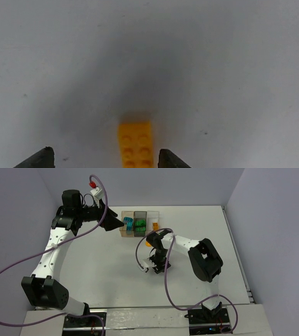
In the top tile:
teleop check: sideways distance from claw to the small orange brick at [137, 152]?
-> Right 0.016 meters
